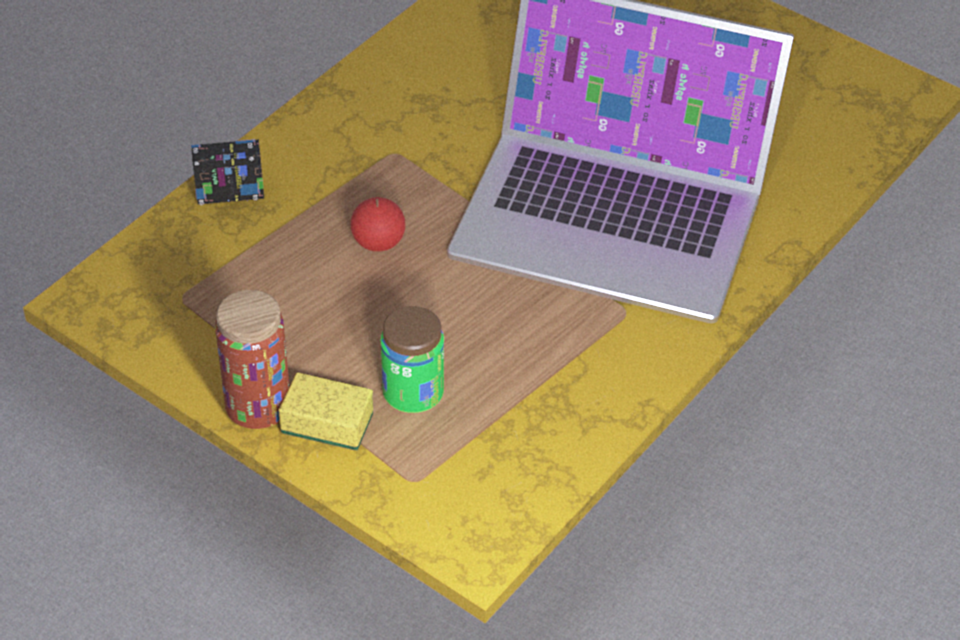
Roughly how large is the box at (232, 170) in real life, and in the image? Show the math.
Actual size: about 7.8 cm
Edge pixels: (194, 174), (261, 168)
Size in pixels = sqrt((261 - 194)^2 + (174 - 168)^2) = 67 px
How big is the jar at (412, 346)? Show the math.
Actual size: about 11.8 cm
Edge pixels: (412, 306), (412, 412)
Size in pixels = 412 - 306 = 106 px
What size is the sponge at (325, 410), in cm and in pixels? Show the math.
Actual size: about 9.4 cm
Edge pixels: (283, 401), (369, 421)
Size in pixels = sqrt((369 - 283)^2 + (421 - 401)^2) = 88 px
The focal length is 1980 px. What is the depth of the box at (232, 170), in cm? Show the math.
Distance from the camera = focal length * actual size / size in pixels = 1980 * 7.8 / 67 = 230.5 cm
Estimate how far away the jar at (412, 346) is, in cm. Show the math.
Distance from the camera = focal length * actual size / size in pixels = 1980 * 11.8 / 106 = 220.4 cm
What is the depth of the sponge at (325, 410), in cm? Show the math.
Distance from the camera = focal length * actual size / size in pixels = 1980 * 9.4 / 88 = 211.5 cm
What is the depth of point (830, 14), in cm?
386.8
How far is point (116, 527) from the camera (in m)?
3.01
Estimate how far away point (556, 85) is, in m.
2.39
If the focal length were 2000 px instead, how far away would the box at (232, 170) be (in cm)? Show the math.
Distance from the camera = focal length * actual size / size in pixels = 2000 * 7.8 / 67 = 232.8 cm
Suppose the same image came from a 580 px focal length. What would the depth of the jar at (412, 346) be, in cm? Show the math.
Distance from the camera = focal length * actual size / size in pixels = 580 * 11.8 / 106 = 64.6 cm
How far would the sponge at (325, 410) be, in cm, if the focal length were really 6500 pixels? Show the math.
Distance from the camera = focal length * actual size / size in pixels = 6500 * 9.4 / 88 = 694.3 cm
